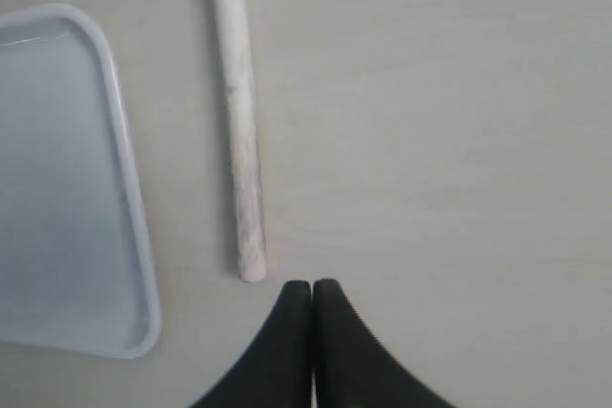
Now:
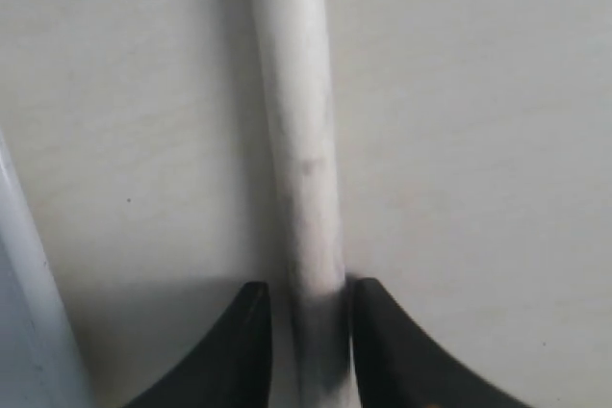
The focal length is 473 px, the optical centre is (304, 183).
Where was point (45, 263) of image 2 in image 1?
[127, 137]
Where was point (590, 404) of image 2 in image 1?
[402, 264]
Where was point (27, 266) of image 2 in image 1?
[119, 139]
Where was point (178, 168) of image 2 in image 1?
[190, 95]
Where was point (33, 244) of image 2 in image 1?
[122, 126]
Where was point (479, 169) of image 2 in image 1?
[333, 107]
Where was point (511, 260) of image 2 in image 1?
[351, 162]
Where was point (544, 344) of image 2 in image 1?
[371, 217]
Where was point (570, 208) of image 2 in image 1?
[380, 133]
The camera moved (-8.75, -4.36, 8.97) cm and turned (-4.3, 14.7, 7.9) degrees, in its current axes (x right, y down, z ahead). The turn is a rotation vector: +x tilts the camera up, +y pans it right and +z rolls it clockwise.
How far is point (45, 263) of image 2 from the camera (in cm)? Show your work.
Match in image 1: (127, 137)
Lens distortion: small
Corrected for the turn = (127, 137) rotated by (4.3, -14.7, -7.9) degrees = (-41, 129)
Shift in y = 129 - 263 = -134 px
Pixels from centre = 129 - 183 = -54 px
Depth = (focal length * move down - pixels from centre * move ahead) / shift = (473 * (-4.36) - (-54) * 8.97) / (-134) = (-2062.28 - (-484.38)) / (-134) = -1577.9 / (-134) = 11.8 cm
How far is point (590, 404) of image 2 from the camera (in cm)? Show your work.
Match in image 1: (402, 264)
Lens distortion: small
Corrected for the turn = (402, 264) rotated by (4.3, -14.7, -7.9) degrees = (287, 221)
Shift in x = 287 - 590 = -303 px
Pixels from centre = 287 - 304 = -17 px
Depth = (focal length * move right - pixels from centre * move ahead) / shift = (473 * (-8.75) - (-17) * 8.97) / (-303) = (-4138.75 - (-152.49)) / (-303) = -3986.26 / (-303) = 13.2 cm
